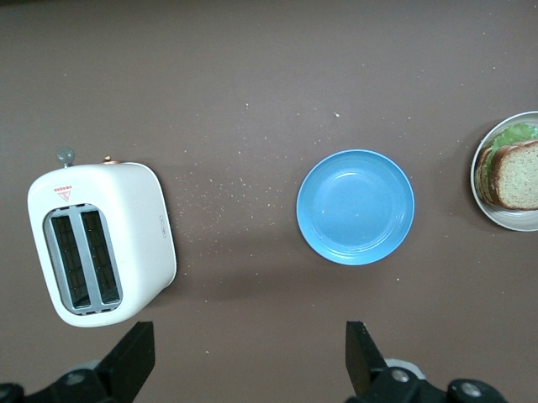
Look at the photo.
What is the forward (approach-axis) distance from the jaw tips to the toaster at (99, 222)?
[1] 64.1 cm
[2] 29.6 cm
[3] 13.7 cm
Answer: [2]
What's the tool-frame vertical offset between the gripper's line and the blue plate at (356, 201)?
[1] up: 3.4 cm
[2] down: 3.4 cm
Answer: [1]
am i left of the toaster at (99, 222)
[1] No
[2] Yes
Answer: [1]
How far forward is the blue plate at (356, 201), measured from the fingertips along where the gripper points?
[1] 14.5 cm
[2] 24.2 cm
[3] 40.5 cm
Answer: [3]
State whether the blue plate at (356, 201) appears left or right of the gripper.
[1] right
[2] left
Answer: [1]
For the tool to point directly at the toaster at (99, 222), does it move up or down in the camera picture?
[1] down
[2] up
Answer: [2]
